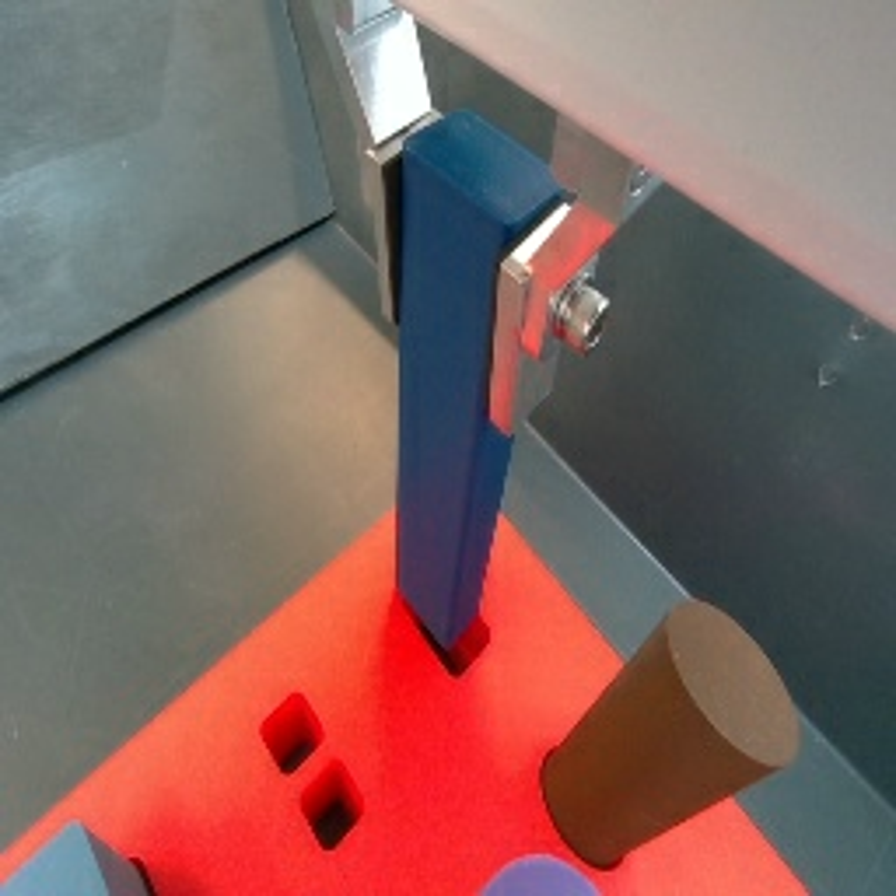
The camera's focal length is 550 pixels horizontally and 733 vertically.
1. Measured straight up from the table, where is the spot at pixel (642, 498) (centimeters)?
About 1.8 centimetres
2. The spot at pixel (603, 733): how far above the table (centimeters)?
About 10.8 centimetres
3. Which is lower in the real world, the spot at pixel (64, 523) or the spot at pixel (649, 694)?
The spot at pixel (64, 523)
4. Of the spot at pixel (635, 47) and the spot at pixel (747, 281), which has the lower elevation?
The spot at pixel (747, 281)
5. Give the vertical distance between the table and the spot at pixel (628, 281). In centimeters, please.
About 8.9 centimetres
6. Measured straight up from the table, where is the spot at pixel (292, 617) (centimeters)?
About 5.0 centimetres
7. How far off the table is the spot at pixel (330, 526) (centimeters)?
About 0.0 centimetres
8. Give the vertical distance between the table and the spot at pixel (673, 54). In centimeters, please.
About 24.0 centimetres
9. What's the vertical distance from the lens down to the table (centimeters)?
About 26.5 centimetres
